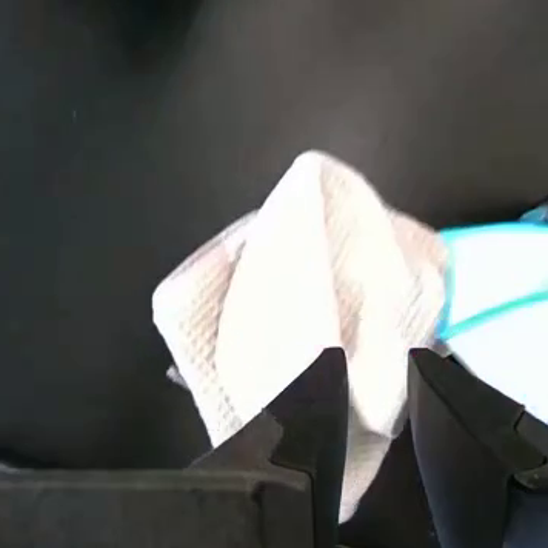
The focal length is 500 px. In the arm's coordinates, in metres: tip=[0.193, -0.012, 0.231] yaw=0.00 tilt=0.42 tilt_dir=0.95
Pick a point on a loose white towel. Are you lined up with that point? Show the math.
Loose white towel: at (300, 293)
Spot straight below the gripper: (269, 311)
Error right in the image ~ 0.018 m
Error up in the image ~ 0.011 m
Image right, in the arm's axes = (cos(yaw), sin(yaw)) = (cos(0.00), sin(0.00)) = (1.000, 0.000)
Image up, in the arm's axes = (-sin(yaw), cos(yaw)) = (0.000, 1.000)
Move = error right * image right + error up * image up = 0.018 * (1.000, 0.000) + 0.011 * (0.000, 1.000) = (0.018, 0.011) m
New position = tip + move = (0.193, -0.012) + (0.018, 0.011) = (0.211, -0.001) m
Distance to move = sqrt(0.018**2 + 0.011**2) = 0.021 m
Lined up (within 0.02 m)? 0.021 >= 0.02, so no
